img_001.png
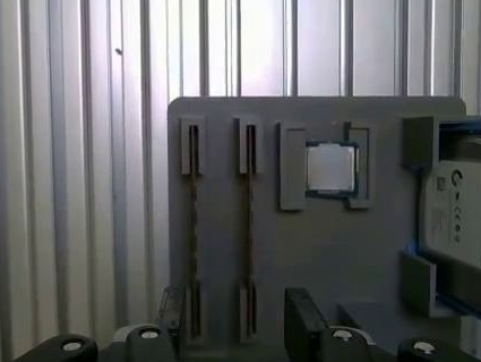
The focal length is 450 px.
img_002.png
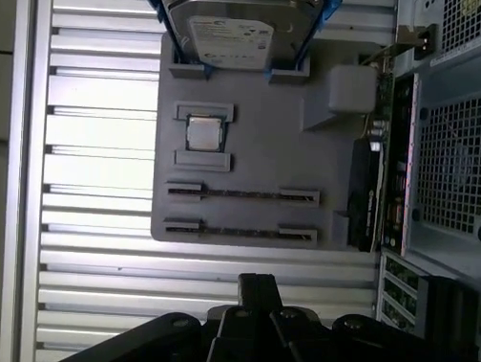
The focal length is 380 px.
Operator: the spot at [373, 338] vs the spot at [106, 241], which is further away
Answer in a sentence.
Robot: Of the spot at [373, 338] and the spot at [106, 241], the more distant from the viewpoint is the spot at [106, 241].
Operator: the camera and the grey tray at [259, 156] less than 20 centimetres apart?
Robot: No.
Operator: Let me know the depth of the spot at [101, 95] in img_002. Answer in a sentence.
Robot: Measured from the camera, the spot at [101, 95] in img_002 is 37.1 centimetres away.
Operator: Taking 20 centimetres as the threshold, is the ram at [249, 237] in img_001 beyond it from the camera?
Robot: Yes.
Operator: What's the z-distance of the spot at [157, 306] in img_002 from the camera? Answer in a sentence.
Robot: The estimated depth of the spot at [157, 306] in img_002 from the camera is 38.2 centimetres.
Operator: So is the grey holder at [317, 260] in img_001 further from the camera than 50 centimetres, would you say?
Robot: No.
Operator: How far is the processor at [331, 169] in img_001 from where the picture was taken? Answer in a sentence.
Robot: Seen from the camera, the processor at [331, 169] in img_001 lies at a depth of 30.2 centimetres.
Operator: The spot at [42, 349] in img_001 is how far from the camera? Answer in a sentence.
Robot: The distance from the camera to the spot at [42, 349] in img_001 is 9.8 centimetres.
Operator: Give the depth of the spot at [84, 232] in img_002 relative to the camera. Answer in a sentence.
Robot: The camera sees the spot at [84, 232] in img_002 at a depth of 37.7 centimetres.
